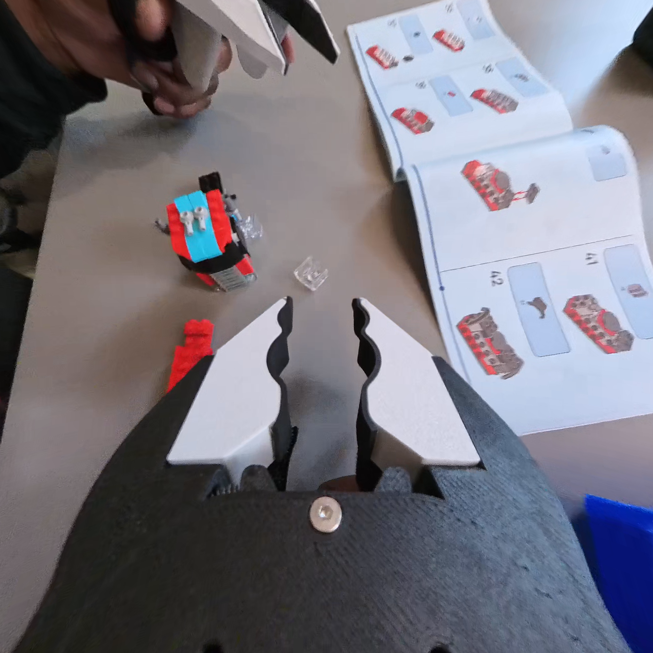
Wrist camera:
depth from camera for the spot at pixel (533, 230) 16.6 cm
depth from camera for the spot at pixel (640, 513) 9.0 cm
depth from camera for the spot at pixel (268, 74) 25.9 cm
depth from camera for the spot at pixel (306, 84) 25.0 cm
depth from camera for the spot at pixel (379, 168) 21.2 cm
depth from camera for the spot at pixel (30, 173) 149.7 cm
